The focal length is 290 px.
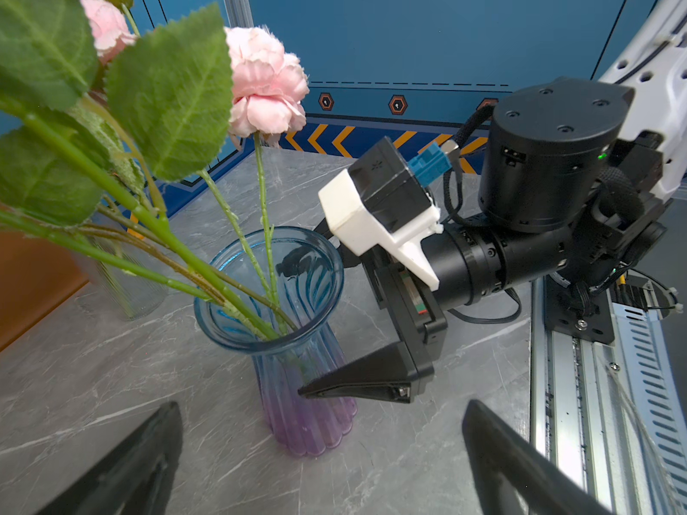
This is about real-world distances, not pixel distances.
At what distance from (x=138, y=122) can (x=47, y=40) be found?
0.026 meters

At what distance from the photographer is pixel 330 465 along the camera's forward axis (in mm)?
307

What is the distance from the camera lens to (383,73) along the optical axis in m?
0.672

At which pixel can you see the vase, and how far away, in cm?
[300,424], 26.1 cm

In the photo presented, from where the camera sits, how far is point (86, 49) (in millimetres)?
76

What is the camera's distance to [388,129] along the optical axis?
74.8 cm

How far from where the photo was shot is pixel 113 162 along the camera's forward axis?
0.096m

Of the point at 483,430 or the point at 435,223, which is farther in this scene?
the point at 435,223

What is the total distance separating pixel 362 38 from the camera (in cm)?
64.6

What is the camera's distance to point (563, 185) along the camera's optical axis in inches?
6.33

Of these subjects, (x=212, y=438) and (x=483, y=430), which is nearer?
(x=483, y=430)

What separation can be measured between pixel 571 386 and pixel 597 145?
1.028 feet

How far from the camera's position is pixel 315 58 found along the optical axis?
71.2cm

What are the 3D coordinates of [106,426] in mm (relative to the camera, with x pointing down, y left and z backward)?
(196, 294, -341)

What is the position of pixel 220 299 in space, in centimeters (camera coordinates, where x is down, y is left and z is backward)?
(2.6, 8.2, -18.5)

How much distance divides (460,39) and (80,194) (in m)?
0.698

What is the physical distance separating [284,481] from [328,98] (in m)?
0.768

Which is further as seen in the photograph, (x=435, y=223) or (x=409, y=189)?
(x=435, y=223)
